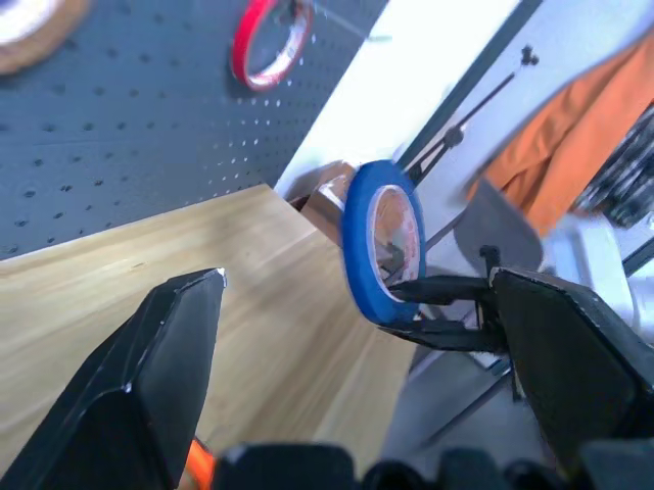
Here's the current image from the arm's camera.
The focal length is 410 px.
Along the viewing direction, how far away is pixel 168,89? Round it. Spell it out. Twenty-seven centimetres
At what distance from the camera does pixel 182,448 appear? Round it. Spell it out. Eight centimetres
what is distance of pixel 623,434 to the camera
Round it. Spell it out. Six centimetres
